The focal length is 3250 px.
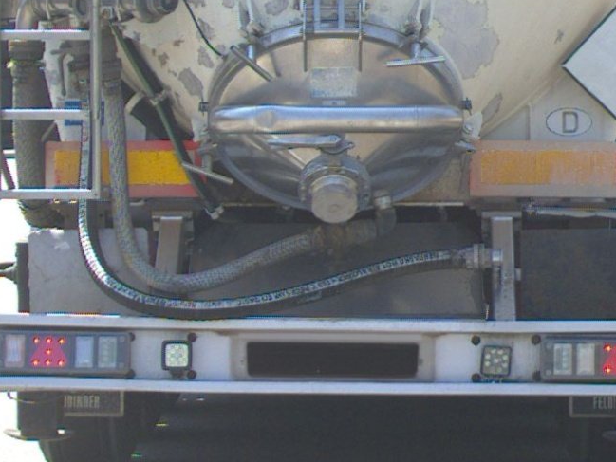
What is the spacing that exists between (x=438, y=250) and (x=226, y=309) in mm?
783

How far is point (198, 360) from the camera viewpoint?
10.5 metres

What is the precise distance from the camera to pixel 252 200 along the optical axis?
435 inches

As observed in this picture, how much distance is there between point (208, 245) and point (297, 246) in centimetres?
30

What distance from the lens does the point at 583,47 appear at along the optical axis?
10988 mm

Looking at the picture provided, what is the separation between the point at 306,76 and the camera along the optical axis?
10446 mm

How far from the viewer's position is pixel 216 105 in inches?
427

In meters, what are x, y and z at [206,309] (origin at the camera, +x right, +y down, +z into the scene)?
(-0.35, 0.27, 11.15)

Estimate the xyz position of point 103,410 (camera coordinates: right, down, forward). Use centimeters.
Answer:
(-78, 69, 1258)

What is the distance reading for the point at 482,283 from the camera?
10.9 m

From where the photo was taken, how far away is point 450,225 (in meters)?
13.3

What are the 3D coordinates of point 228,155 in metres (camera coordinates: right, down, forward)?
(-0.27, -0.25, 10.86)

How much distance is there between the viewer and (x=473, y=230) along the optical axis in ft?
43.5

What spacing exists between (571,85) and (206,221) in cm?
133

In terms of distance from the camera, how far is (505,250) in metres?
11.1

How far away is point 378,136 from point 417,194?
656 millimetres

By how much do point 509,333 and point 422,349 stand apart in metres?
0.29
